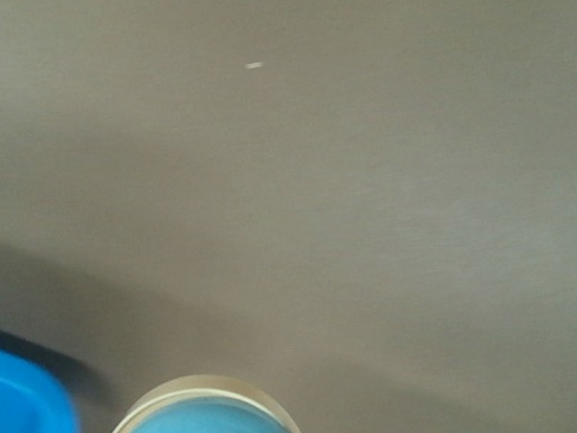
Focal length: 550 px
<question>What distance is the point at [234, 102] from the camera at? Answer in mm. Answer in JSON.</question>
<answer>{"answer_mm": 273}</answer>
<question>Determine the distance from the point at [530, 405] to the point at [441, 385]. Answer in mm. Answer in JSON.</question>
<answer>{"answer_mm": 50}</answer>
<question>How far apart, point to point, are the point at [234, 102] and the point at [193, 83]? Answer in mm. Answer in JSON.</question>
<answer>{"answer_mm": 22}</answer>
